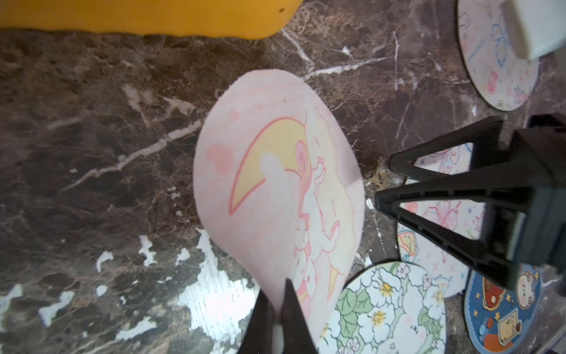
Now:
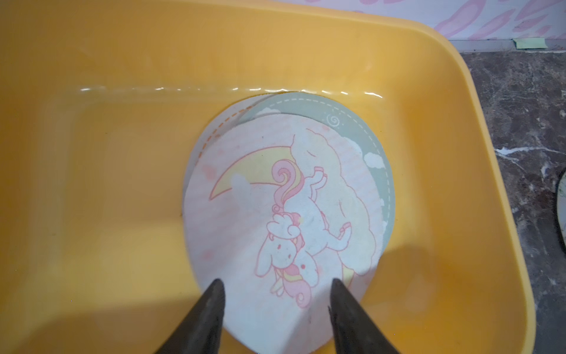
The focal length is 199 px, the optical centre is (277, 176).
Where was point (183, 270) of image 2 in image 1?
out of view
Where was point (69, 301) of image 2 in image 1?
out of view
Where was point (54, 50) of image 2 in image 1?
out of view
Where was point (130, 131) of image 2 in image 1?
out of view
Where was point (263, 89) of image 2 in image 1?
out of view
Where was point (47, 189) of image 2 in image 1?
out of view
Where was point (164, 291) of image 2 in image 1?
out of view
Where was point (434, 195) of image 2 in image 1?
out of view
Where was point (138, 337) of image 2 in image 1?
out of view
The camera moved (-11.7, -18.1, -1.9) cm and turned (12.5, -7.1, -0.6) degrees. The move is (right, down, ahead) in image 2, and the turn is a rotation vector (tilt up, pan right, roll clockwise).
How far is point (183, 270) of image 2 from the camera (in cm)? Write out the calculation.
In image 1: out of view, so can't triangulate
Estimated depth ≈ 15.6 cm
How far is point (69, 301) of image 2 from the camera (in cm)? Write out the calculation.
In image 1: out of view, so can't triangulate
Estimated depth ≈ 13.9 cm
